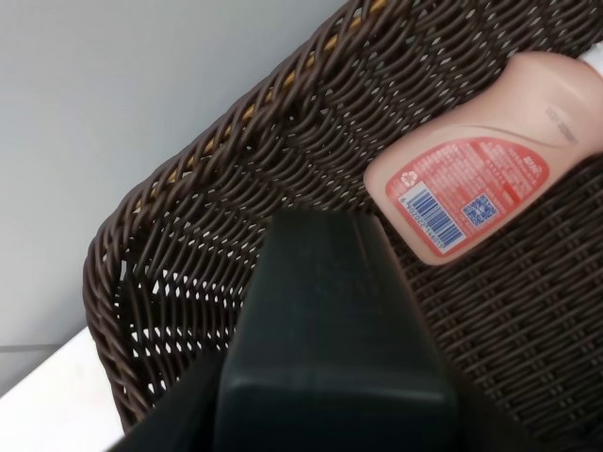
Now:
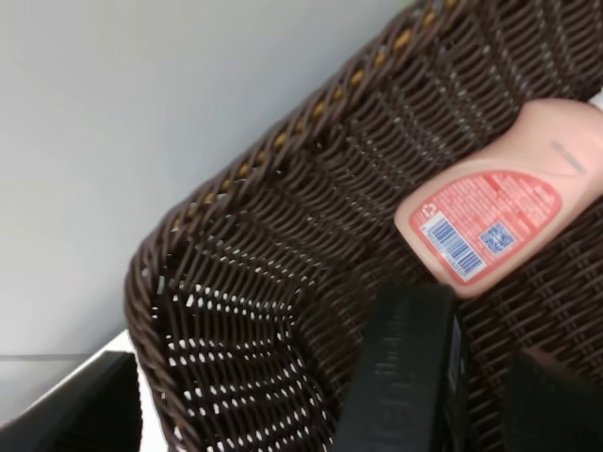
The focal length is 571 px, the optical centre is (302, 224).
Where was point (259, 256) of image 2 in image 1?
[231, 239]
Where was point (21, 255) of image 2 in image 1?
out of view
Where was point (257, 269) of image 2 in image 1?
[229, 253]
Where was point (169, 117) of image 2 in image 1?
[130, 89]
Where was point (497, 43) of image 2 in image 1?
[483, 6]
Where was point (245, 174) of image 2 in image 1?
[211, 150]
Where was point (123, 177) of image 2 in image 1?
[84, 156]
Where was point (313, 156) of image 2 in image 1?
[285, 130]
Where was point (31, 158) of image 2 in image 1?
out of view
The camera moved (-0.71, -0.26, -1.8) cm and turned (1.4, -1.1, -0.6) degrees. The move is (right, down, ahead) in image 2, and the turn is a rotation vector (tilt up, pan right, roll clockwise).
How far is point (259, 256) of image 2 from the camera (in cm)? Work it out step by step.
In image 1: (231, 239)
Lens distortion: small
Corrected for the turn = (231, 239) rotated by (-1.4, 1.1, 0.6) degrees = (242, 252)
Parallax in x = 242 - 259 = -17 px
Pixels from centre = 242 - 302 = -60 px
Depth = (focal length · move right - pixels from centre · move ahead) / parallax = (571 · (-0.71) - (-60) · (-1.8)) / (-17) = (-405.41 - 108) / (-17) = -513.41 / (-17) = 30.2 cm
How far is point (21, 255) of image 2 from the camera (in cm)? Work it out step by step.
In image 1: out of view, so can't triangulate
Depth ≈ 31.4 cm
